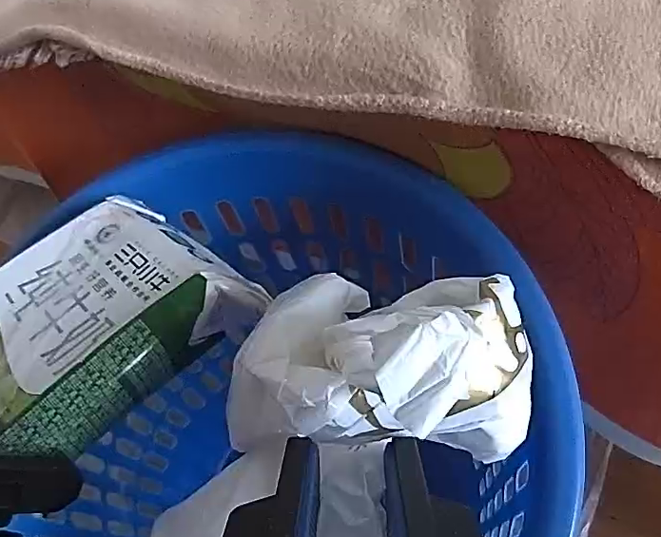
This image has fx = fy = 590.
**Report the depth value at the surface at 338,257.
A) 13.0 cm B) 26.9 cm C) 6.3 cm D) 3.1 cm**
B)

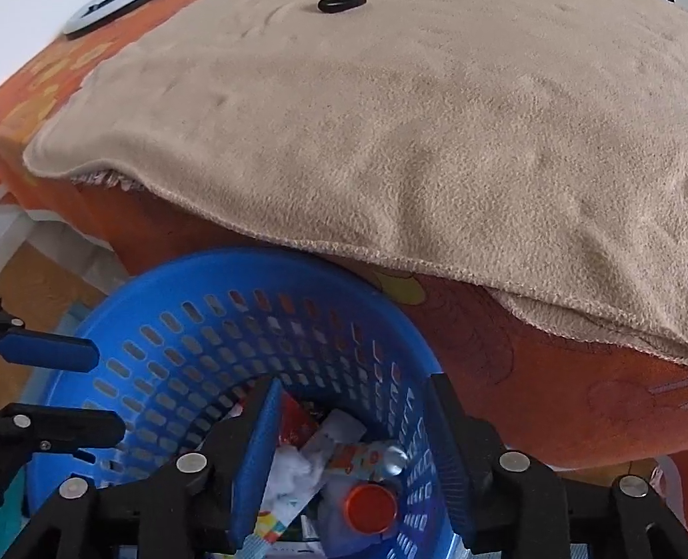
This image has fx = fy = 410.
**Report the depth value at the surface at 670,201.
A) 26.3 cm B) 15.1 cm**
B)

